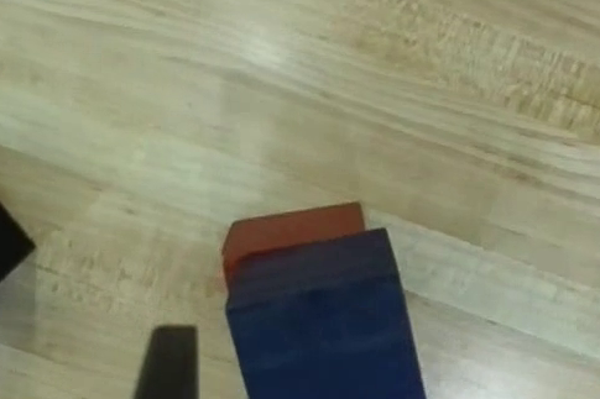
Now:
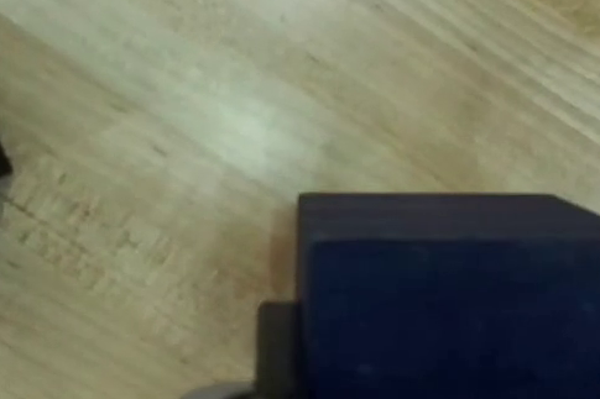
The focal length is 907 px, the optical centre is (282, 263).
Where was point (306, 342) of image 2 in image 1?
moved
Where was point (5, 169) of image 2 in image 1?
[31, 247]
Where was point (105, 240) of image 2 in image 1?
[109, 278]
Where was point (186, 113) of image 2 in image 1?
[141, 182]
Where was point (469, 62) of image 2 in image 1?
[323, 105]
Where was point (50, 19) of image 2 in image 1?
[35, 140]
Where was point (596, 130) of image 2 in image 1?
[422, 131]
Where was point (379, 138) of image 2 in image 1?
[275, 170]
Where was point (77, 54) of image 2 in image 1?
[59, 160]
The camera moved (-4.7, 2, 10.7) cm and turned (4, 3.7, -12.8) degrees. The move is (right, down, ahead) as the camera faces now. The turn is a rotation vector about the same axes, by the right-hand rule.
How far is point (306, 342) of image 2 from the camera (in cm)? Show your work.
Match in image 1: it moved, so can't triangulate
Depth by eye ≈ 14.0 cm
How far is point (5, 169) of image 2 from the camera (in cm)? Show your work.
Match in image 1: (31, 247)
Lens distortion: small
With the camera's turn undone = (31, 247) rotated by (-4, -3.7, 12.8) degrees = (-30, 247)
Parallax in y = 247 − 169 = 78 px
Pixels from centre = 247 − 263 = -16 px
Depth = (focal length × move down − pixels from centre × move ahead) / parallax = (907 × 2 − (-16) × 10.7) / 78 = (1814 − (-171.2)) / 78 = 1985.2 / 78 = 25.5 cm
